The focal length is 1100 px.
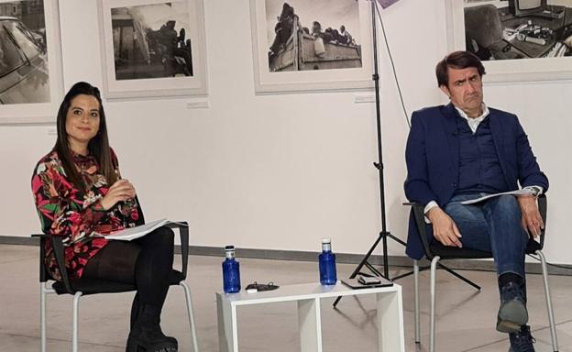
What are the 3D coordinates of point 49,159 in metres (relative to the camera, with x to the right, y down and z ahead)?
(-1.04, -0.07, 4.88)

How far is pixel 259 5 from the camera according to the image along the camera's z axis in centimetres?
765

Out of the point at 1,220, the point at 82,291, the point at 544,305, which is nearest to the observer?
the point at 82,291

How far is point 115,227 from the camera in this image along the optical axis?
16.4 feet

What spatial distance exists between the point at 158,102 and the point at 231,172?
83 centimetres

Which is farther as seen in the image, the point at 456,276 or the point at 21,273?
the point at 21,273

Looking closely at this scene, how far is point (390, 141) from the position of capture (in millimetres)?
7160

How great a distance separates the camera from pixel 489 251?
4832 mm

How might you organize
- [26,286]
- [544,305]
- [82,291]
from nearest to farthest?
[82,291], [544,305], [26,286]

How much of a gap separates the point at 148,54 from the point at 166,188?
3.33 ft

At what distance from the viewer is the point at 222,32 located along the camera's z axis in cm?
792

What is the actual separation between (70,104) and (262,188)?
297 cm

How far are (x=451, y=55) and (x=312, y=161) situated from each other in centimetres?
251

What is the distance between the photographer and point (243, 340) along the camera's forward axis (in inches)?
213

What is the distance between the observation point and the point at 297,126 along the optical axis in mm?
7602

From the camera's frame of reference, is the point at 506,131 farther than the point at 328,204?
No

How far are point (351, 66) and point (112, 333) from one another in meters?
2.54

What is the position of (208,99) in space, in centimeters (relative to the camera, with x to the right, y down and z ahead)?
(-56, -56, 802)

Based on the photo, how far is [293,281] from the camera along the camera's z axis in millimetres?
6895

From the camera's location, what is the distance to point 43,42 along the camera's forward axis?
894 cm

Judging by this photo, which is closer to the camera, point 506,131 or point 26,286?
point 506,131

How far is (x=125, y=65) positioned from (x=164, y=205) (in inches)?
43.9

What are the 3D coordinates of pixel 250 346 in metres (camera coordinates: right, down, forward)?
(-0.17, 0.82, 5.27)
